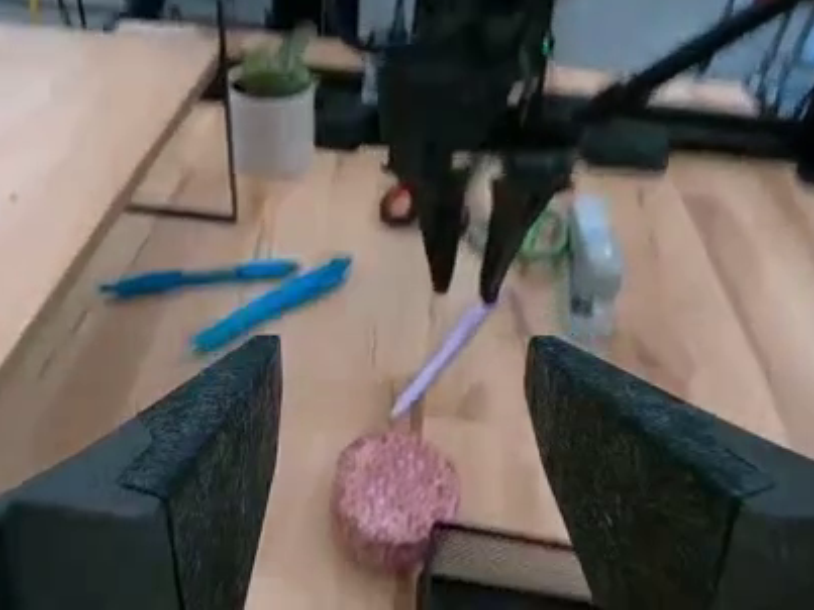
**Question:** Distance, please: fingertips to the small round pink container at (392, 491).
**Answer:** 22.1 centimeters.

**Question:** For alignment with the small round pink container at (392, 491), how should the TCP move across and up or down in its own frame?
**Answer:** 0.9 centimeters right, 15.6 centimeters down.

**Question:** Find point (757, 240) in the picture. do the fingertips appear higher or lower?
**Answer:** Lower.

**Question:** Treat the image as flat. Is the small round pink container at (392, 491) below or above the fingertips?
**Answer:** Below.

